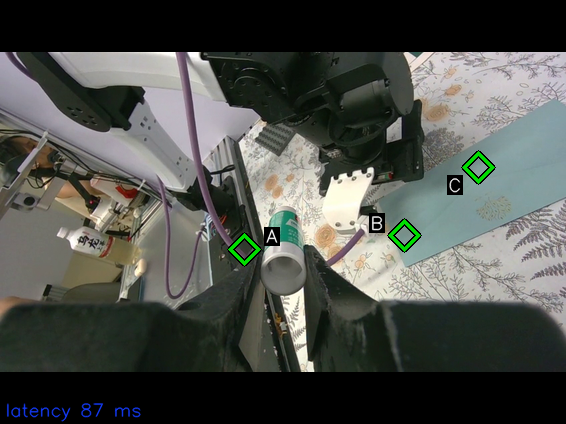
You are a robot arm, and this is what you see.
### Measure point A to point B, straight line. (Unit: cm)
31.4

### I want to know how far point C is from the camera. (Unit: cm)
33.6

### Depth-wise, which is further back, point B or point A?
point A

